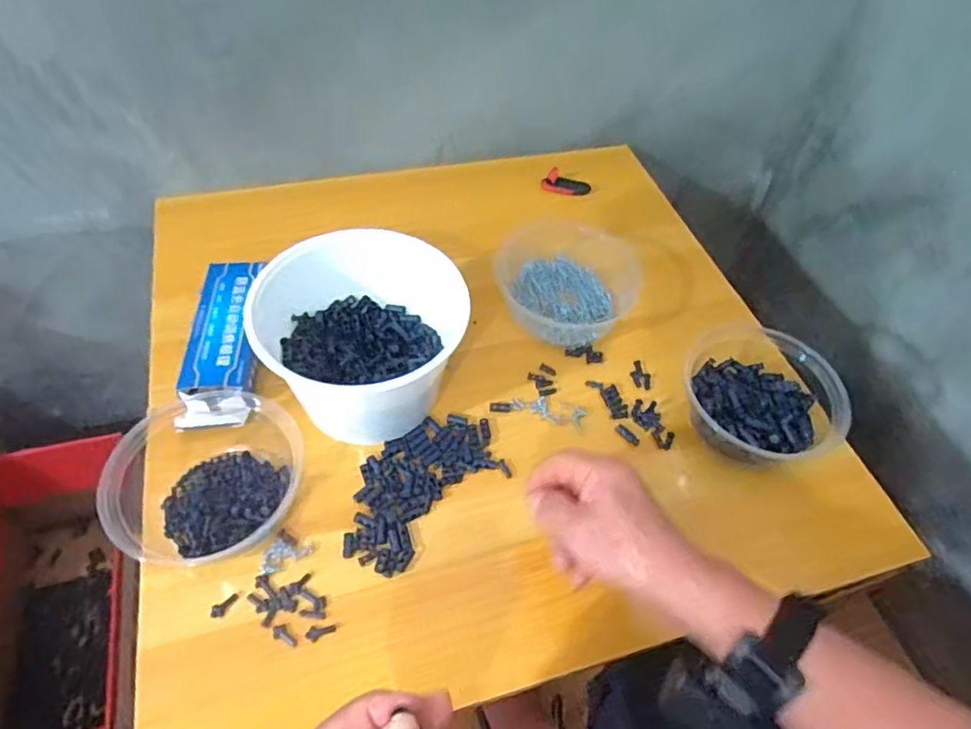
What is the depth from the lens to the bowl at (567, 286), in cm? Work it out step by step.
Opposite edges: (493, 274), (642, 274)
Actual size across the line of sight: about 14.9 cm
Size in pixels = 642 - 493 = 149 px
Focal length: about 610 px
Depth = focal length * actual size / size in pixels = 610 * 14.9 / 149 = 61.0 cm
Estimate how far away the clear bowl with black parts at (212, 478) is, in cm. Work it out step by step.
Opposite edges: (99, 478), (301, 478)
Actual size across the line of sight: about 15.8 cm
Size in pixels = 301 - 99 = 202 px
Depth = focal length * actual size / size in pixels = 610 * 15.8 / 202 = 47.7 cm
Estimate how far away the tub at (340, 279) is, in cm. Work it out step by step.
Opposite edges: (243, 322), (469, 322)
Actual size across the line of sight: about 19.1 cm
Size in pixels = 469 - 243 = 226 px
Depth = focal length * actual size / size in pixels = 610 * 19.1 / 226 = 51.6 cm
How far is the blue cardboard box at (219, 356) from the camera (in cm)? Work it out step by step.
Opposite edges: (226, 263), (212, 427)
Actual size across the line of sight: about 15.0 cm
Size in pixels = sqrt((226 - 212)^2 + (427 - 263)^2) = 165 px
Depth = focal length * actual size / size in pixels = 610 * 15.0 / 165 = 55.5 cm
